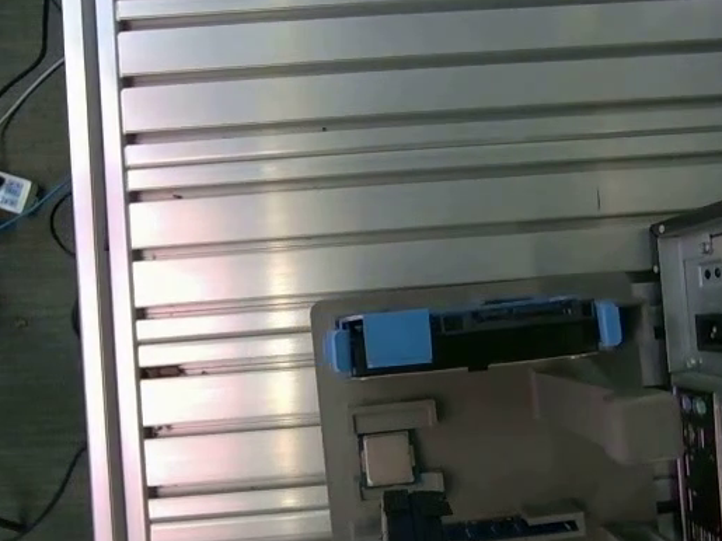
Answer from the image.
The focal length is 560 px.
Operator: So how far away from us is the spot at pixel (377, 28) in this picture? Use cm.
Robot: The depth is 39.5 centimetres.
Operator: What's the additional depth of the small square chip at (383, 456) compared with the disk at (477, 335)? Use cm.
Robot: About 13.1 centimetres.
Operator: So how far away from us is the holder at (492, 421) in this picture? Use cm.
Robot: The holder at (492, 421) sits about 36.1 centimetres away.
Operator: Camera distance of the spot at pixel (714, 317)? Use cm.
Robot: I'd estimate 33.1 centimetres.
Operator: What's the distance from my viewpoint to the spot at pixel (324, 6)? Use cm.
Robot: The depth is 39.8 centimetres.
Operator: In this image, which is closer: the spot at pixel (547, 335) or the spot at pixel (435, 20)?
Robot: The spot at pixel (547, 335), it seems.
